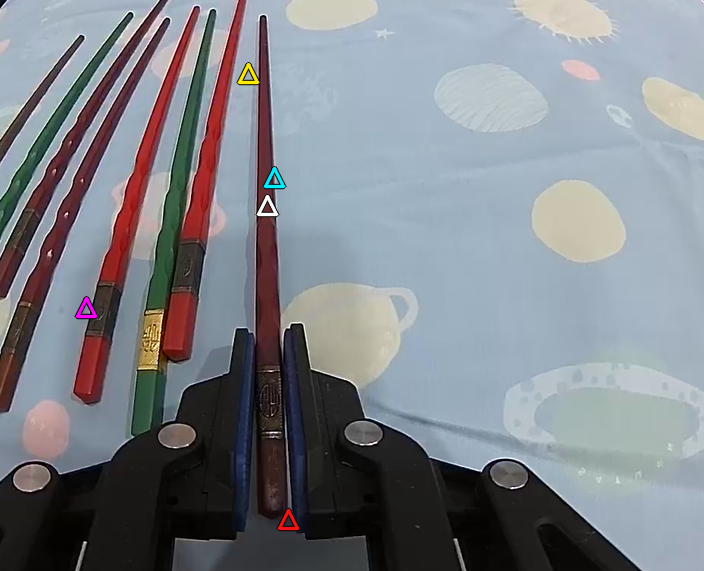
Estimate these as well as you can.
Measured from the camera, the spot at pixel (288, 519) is 0.107 m away.
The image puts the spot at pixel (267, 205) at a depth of 0.156 m.
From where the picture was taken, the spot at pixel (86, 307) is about 0.139 m away.
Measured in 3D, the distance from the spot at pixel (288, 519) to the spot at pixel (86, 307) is 0.095 m.
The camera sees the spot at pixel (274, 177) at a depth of 0.165 m.
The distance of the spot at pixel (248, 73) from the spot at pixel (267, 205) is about 0.086 m.
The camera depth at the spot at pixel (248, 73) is 0.200 m.
